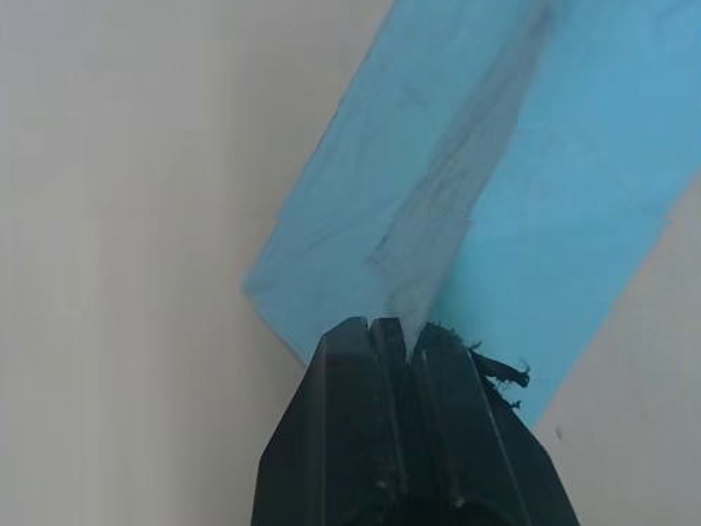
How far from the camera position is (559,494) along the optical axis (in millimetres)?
62

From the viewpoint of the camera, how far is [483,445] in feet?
0.202

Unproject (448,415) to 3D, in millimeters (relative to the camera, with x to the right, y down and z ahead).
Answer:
(11, 18, 64)

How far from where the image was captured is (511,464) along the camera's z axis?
2.40 inches

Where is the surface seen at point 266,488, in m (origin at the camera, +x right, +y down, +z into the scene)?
(-0.009, 0.025, 0.060)

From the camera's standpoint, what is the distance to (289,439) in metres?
0.064

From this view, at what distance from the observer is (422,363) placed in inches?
2.86

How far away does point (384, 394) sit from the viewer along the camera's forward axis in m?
0.067

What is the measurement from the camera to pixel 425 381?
6.9 cm

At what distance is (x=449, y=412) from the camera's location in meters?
0.064

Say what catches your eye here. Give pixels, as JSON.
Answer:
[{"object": "paper", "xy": [520, 162]}]
